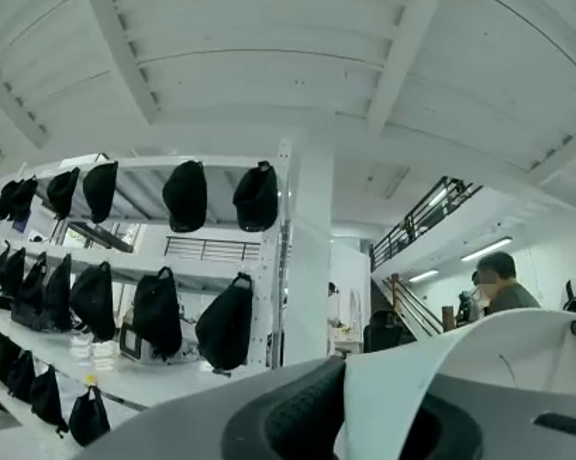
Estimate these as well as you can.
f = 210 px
- Camera-wise, point 461,277 or point 524,152, which is closer?
- Of point 461,277 and point 524,152, the lower depth value goes to point 524,152.
- Camera-wise, point 362,312 or point 447,71, which is closer?
- Of point 362,312 and point 447,71, the lower depth value goes to point 447,71.
- Camera-wise, point 145,266 or point 478,80, which is closer?
- Of point 145,266 and point 478,80, the lower depth value goes to point 145,266.
- What is the depth value of point 180,213 in cm?
- Point 180,213 is at a depth of 70.8 centimetres.
